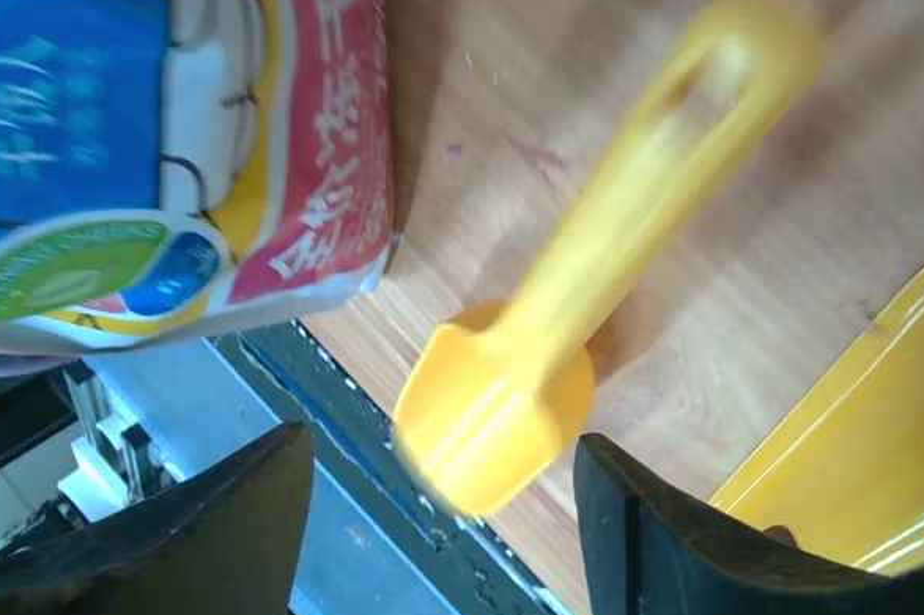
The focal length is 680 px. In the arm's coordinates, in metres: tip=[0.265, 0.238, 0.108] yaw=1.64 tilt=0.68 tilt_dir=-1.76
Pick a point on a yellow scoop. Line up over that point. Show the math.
Yellow scoop: at (499, 389)
Spot straight below the gripper: (557, 332)
Error right in the image ≈ -0.014 m
Error up in the image ≈ -0.023 m
Image right, in the arm's axes = (cos(yaw), sin(yaw)) = (cos(1.64), sin(1.64)) = (-0.069, 0.998)
Image up, in the arm's axes = (-sin(yaw), cos(yaw)) = (-0.998, -0.069)
Move = error right × image right + error up × image up = -0.014 × (-0.069, 0.998) + (-0.023) × (-0.998, -0.069) = (0.024, -0.012) m
Target = tip + move = (0.265, 0.238) + (0.024, -0.012) = (0.289, 0.226) m
Length of the move = √(0.024² + (-0.012)²) = 0.027 m
Lined up before the move (within 0.02 m)? 0.027 ≥ 0.02, so no
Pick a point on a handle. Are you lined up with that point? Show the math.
Handle: at (750, 46)
Spot straight below the gripper: (557, 332)
Error right in the image ≈ 0.027 m
Error up in the image ≈ 0.072 m
Image right, in the arm's axes = (cos(yaw), sin(yaw)) = (cos(1.64), sin(1.64)) = (-0.069, 0.998)
Image up, in the arm's axes = (-sin(yaw), cos(yaw)) = (-0.998, -0.069)
Move = error right × image right + error up × image up = 0.027 × (-0.069, 0.998) + 0.072 × (-0.998, -0.069) = (-0.074, 0.022) m
Target = tip + move = (0.265, 0.238) + (-0.074, 0.022) = (0.191, 0.260) m
Length of the move = √((-0.074)² + 0.022²) = 0.077 m
Lined up (within 0.02 m)? 0.077 ≥ 0.02, so no
